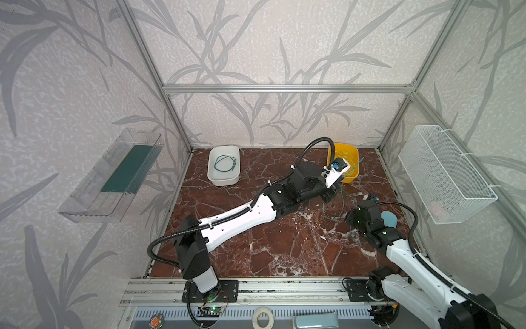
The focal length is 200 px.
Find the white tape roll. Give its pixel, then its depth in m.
(263, 317), 0.706 m
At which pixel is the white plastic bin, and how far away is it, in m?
(223, 163), 1.151 m
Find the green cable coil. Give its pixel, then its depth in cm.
(220, 157), 117.4 cm
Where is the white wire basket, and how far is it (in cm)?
(456, 191), 62.1 cm
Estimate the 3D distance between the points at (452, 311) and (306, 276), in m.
0.477
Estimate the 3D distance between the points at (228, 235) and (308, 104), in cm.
82.0
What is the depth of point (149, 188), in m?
0.905
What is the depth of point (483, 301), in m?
0.408
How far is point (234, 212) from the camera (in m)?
0.477
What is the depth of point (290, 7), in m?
0.742
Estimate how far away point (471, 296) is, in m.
0.420
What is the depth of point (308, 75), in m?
0.940
